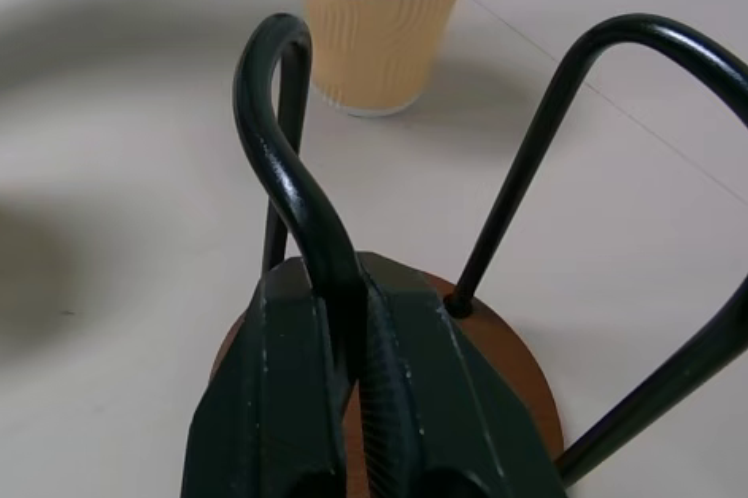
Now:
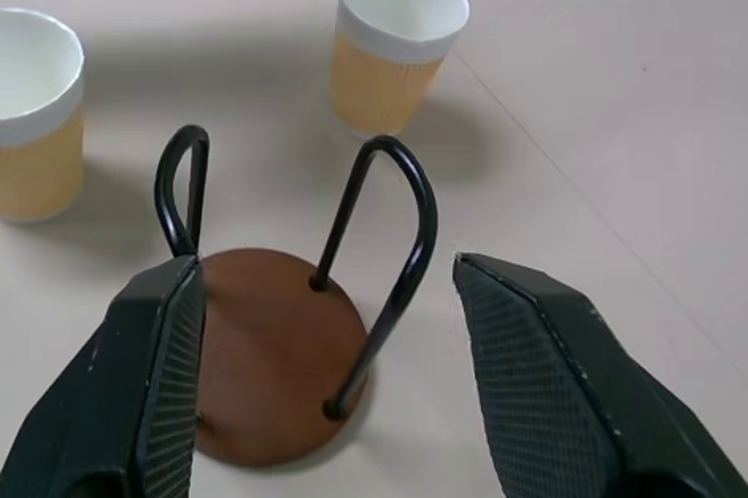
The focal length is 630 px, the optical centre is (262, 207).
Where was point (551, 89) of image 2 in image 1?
hidden
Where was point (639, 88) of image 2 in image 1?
[722, 11]
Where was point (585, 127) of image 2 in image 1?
[663, 67]
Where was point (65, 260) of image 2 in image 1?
out of view
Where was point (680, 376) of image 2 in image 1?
out of view
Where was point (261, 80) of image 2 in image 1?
[218, 60]
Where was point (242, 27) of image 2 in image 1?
[189, 1]
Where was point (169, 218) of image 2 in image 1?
moved
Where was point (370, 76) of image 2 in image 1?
[361, 22]
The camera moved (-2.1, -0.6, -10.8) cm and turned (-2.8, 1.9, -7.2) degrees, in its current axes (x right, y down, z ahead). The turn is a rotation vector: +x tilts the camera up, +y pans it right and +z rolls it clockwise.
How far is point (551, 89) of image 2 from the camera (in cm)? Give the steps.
Match in image 1: hidden, so can't triangulate
Estimated depth ≈ 43.5 cm
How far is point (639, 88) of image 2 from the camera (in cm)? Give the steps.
Match in image 1: (722, 11)
Lens distortion: too large to triangulate
Estimated depth ≈ 44.9 cm
